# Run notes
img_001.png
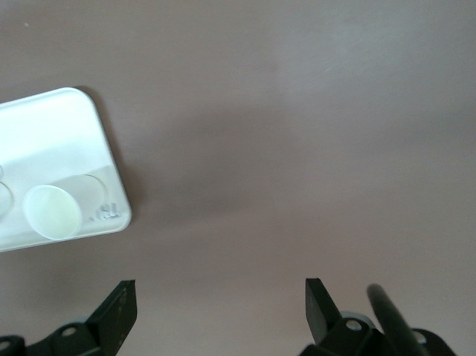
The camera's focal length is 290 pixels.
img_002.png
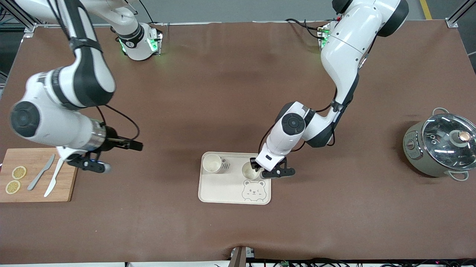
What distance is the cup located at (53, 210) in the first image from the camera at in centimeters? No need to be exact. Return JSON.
{"estimate_cm": 37}
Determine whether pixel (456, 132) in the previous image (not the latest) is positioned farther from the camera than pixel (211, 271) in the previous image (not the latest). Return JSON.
{"estimate": false}
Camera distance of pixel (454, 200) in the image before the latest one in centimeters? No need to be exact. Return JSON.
{"estimate_cm": 40}
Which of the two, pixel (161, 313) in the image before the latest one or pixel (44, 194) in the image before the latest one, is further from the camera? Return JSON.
{"estimate": "pixel (161, 313) in the image before the latest one"}
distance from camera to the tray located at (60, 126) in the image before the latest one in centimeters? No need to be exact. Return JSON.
{"estimate_cm": 41}
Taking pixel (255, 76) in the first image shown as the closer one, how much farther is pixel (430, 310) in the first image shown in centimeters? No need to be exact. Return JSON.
{"estimate_cm": 8}
